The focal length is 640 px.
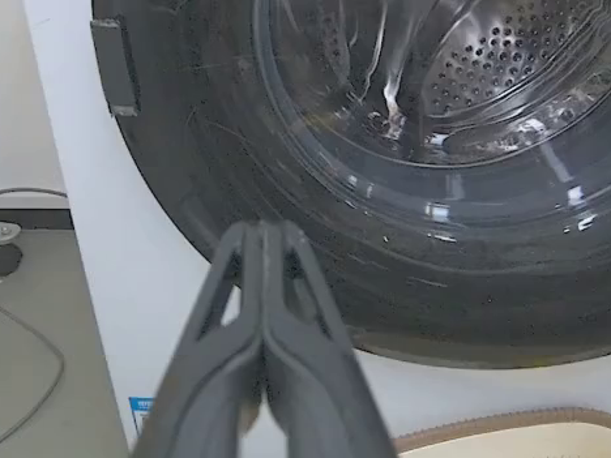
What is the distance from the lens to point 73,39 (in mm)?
418

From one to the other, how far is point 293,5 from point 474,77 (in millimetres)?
144

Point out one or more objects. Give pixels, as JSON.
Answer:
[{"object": "white washing machine", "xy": [50, 77]}]

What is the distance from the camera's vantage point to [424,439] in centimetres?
54.1

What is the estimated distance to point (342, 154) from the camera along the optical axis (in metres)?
0.490

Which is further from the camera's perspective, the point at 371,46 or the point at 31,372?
the point at 31,372

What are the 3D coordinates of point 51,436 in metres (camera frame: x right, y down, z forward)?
(-0.301, 0.246, 0.751)

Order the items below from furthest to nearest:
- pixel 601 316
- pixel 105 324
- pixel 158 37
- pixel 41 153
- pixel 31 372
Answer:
pixel 41 153, pixel 31 372, pixel 105 324, pixel 601 316, pixel 158 37

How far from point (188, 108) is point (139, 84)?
3.5 cm

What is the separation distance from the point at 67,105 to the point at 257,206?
15.3 centimetres

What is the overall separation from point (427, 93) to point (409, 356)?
19.9 cm

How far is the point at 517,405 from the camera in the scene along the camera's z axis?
0.567 metres

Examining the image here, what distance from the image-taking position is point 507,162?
19.45 inches

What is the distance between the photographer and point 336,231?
0.466 m

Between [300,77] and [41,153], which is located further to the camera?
[41,153]

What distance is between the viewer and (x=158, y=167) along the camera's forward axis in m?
0.435

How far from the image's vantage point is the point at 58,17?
41.1cm

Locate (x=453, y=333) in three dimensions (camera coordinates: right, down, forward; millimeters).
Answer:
(108, 76, 476)
